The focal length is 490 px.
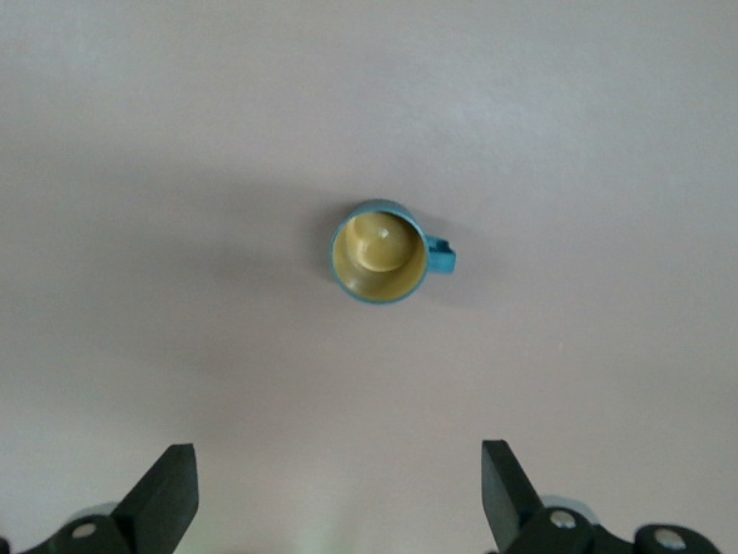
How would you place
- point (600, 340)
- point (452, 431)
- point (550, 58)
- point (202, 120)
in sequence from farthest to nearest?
point (452, 431) → point (600, 340) → point (202, 120) → point (550, 58)

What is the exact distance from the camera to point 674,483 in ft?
1.77

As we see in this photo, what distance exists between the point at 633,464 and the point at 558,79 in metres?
0.42

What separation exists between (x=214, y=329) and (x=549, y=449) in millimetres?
391

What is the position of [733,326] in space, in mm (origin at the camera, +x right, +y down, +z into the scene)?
(372, 51, 488)

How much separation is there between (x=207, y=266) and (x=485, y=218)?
0.29 metres

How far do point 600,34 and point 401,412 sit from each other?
418mm

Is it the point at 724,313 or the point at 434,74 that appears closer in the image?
the point at 434,74

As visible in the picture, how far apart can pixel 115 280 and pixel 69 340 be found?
0.09 meters

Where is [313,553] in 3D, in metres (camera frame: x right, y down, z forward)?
(-0.068, 0.339, 0.593)

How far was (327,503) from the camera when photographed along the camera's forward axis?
1.877 ft

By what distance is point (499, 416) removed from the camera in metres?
0.53

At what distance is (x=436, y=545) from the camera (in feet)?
1.90

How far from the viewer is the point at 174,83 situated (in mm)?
455

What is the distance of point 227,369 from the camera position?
532mm

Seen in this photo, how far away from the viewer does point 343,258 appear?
462mm

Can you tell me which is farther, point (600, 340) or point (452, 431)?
point (452, 431)

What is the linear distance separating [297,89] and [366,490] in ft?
1.46

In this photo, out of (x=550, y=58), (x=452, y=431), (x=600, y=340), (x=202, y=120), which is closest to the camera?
(x=550, y=58)

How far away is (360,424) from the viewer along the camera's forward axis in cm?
54.1

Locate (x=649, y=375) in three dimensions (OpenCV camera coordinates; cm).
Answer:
(29.7, 10.4, 50.7)

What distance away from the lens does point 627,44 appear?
42.5 cm

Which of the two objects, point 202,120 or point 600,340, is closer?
point 202,120
